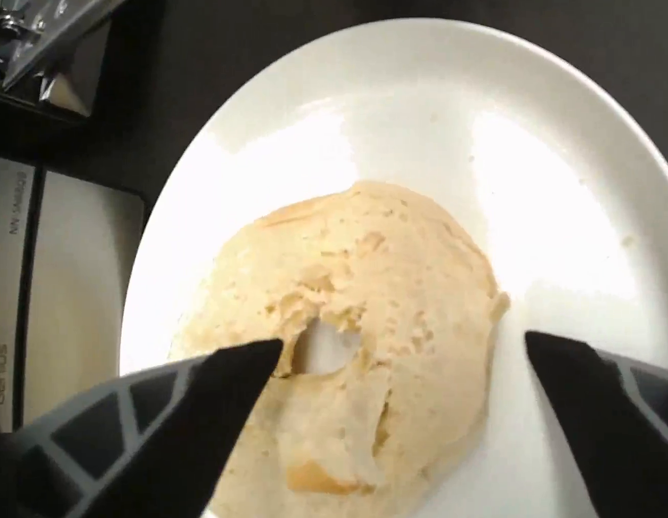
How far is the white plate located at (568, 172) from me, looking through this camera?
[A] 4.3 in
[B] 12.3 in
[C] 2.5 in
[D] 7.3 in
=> [A]
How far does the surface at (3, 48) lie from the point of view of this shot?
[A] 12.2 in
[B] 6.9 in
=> [B]
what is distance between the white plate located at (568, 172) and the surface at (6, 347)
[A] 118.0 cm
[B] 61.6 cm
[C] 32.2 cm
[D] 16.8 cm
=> [D]
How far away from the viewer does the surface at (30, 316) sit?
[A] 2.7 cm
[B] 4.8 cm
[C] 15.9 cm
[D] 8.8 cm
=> [C]
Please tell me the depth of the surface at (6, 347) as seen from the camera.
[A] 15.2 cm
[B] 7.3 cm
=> [A]
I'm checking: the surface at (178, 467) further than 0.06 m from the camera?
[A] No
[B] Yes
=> [B]
